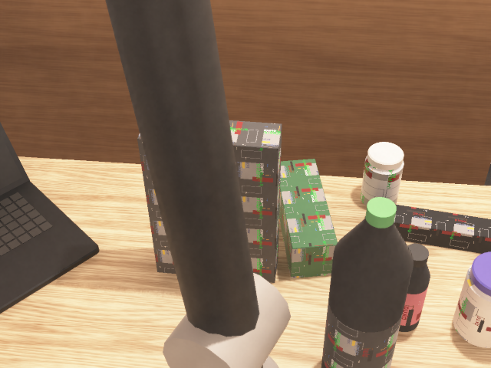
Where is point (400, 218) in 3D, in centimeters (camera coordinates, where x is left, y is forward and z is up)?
(-24.1, 108.8, -5.4)

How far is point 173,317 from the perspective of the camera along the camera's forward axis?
1.002 metres

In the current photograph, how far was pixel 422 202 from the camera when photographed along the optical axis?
1.170m

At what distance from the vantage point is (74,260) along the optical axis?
1069mm

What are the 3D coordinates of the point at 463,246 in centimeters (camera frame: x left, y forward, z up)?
(-33.8, 108.2, -9.7)

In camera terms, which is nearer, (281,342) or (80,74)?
(281,342)

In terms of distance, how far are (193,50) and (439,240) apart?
0.672m

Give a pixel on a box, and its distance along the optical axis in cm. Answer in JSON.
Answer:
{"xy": [305, 220], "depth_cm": 104.7}

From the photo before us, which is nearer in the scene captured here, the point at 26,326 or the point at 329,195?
the point at 26,326

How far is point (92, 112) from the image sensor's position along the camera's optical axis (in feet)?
5.146

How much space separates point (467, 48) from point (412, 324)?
0.636 m

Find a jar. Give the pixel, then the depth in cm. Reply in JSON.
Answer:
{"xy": [382, 172], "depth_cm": 109.5}

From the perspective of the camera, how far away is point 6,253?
1.081 m

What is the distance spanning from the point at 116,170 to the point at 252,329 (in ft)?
1.852

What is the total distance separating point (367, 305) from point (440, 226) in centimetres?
36.2

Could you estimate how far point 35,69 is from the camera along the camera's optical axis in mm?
1506

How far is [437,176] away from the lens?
1.586 m

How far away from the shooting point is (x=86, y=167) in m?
1.247

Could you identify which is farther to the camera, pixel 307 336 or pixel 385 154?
pixel 385 154
